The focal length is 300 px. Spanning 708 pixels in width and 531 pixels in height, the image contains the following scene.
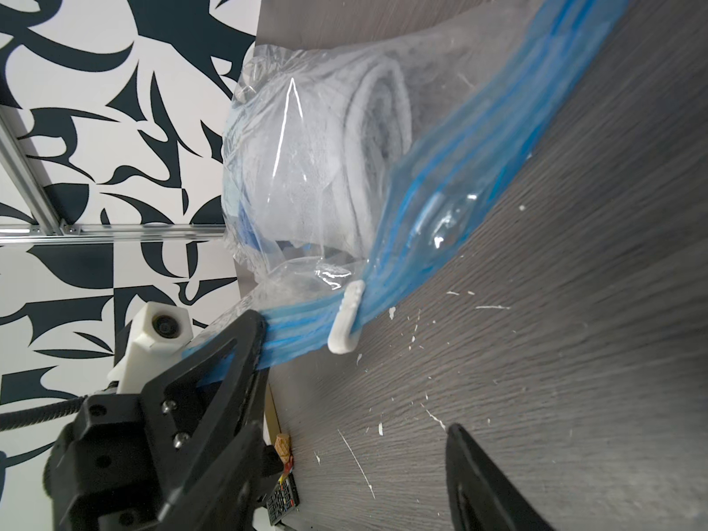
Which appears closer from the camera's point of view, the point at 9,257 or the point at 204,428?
the point at 204,428

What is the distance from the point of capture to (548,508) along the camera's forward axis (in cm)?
14.1

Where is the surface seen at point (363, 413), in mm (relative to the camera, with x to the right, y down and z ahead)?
(9, 136, 291)

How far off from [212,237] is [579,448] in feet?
3.18

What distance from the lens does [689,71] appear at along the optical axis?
93 millimetres

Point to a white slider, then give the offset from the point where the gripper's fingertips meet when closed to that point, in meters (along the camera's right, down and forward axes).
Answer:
[345, 322], offset (-0.010, -0.030, 0.028)

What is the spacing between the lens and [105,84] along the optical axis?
1.763ft

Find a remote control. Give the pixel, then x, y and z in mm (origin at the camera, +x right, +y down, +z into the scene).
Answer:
[281,496], at (-127, 381, 523)

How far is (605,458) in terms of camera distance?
12.0cm

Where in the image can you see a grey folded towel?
[316,160]

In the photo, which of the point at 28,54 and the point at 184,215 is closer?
the point at 28,54

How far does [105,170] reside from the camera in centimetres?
66.7

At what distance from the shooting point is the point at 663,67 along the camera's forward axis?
0.10m

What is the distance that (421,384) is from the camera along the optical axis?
0.702 ft

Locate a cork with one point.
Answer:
(282, 444)

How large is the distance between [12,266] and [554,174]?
3.376 ft

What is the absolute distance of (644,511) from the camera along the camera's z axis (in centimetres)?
11.1

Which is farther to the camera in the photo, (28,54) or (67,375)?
(67,375)

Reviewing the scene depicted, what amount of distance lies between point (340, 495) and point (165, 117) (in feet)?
2.32

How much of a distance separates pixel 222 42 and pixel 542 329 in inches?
25.79

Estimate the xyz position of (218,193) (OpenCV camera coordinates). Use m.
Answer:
(-0.372, -0.185, 0.823)
